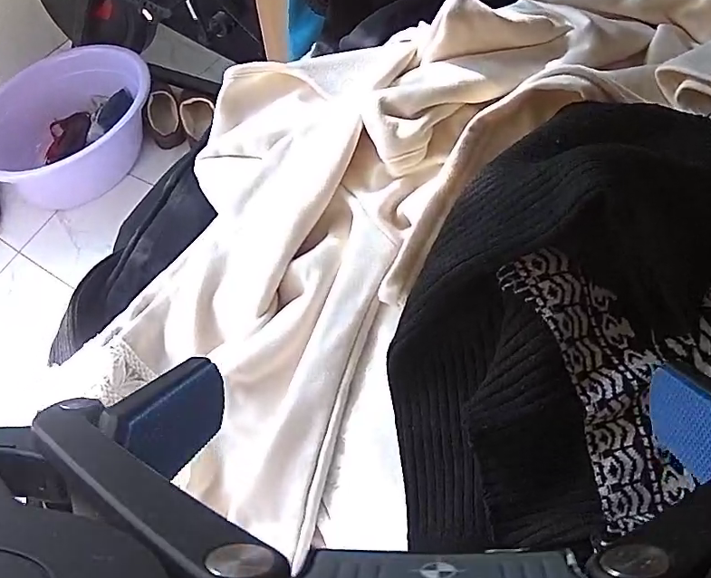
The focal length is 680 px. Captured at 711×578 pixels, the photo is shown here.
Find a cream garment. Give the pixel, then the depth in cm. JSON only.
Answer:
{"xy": [395, 160], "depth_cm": 38.6}

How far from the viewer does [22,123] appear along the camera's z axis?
149.8 cm

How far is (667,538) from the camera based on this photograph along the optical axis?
0.210 feet

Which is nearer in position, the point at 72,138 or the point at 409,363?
the point at 409,363

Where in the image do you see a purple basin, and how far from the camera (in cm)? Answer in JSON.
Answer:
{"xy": [69, 124], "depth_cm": 154.5}

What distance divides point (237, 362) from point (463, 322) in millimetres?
155

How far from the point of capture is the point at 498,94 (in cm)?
38.8

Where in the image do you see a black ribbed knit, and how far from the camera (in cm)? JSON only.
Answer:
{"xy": [576, 242], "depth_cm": 32.8}

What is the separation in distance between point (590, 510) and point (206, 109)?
1379mm

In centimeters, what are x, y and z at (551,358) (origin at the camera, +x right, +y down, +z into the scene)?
(9.5, 3.5, 31.8)

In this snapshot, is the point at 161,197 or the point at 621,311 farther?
the point at 161,197

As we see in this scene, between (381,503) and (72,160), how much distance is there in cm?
116.2

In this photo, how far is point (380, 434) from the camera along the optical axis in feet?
1.23

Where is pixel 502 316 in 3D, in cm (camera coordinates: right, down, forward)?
(7.4, 1.5, 33.6)

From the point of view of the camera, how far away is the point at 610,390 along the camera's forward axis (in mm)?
318

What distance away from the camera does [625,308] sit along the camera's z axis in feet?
1.12

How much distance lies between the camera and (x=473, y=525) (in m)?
0.32

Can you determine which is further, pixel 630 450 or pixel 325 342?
pixel 325 342

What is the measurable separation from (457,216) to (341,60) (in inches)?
8.48

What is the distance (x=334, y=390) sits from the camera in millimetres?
390
